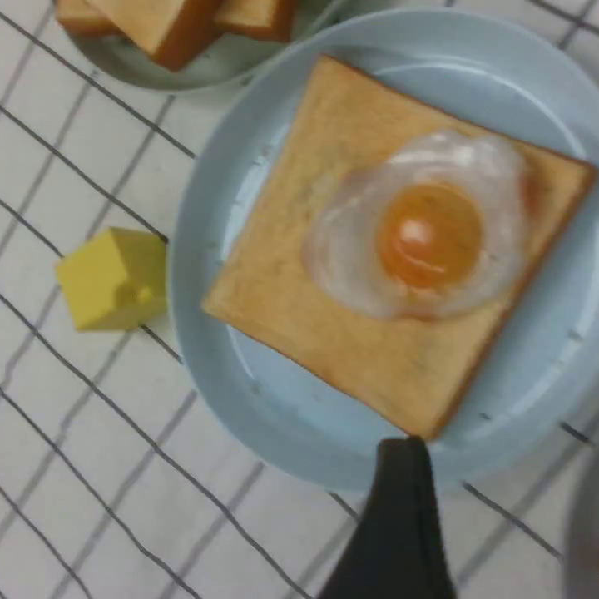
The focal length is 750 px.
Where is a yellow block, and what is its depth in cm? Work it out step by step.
Pixel: (113, 279)
Opposite edges: (57, 280), (166, 278)
Apparent size = √((166 - 57)² + (280 - 278)²) = 109 px
Physical size ≈ 5.1 cm
Depth = focal length × physical size / apparent size = 750 × 5.1 / 109 = 35.1 cm
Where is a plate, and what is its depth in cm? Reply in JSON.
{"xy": [597, 274], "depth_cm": 28.1}
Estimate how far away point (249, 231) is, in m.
0.320
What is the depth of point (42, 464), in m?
0.398
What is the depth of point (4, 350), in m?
0.414
